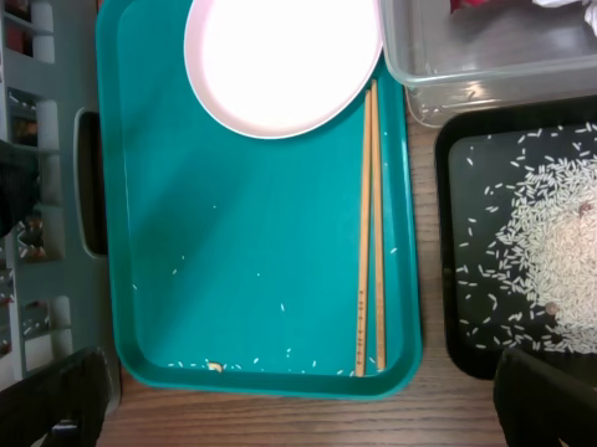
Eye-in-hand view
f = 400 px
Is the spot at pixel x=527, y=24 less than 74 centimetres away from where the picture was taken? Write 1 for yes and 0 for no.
1
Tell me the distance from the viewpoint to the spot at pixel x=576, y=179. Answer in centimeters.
28.7 centimetres or so.
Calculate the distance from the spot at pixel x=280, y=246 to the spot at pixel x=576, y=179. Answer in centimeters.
~23.6 centimetres
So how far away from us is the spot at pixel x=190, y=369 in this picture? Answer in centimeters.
Its depth is about 39.7 centimetres.
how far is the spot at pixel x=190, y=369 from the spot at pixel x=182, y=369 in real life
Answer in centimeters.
Somewhere around 1.0 centimetres.
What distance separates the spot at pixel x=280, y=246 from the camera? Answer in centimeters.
Around 36.4 centimetres.
